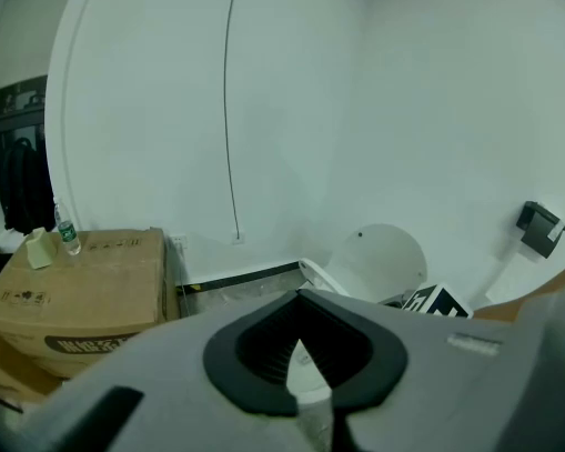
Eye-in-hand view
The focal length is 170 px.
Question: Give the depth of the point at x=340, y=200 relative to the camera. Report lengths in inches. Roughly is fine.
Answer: 40 in

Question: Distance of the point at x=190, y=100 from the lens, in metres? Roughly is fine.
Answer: 0.52 m

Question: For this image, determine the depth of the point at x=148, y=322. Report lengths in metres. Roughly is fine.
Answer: 0.33 m

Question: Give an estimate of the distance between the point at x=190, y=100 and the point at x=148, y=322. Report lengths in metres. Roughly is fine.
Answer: 0.77 m

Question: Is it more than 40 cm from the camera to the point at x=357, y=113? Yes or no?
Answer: yes

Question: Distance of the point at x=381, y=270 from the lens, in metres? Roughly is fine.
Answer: 0.52 m

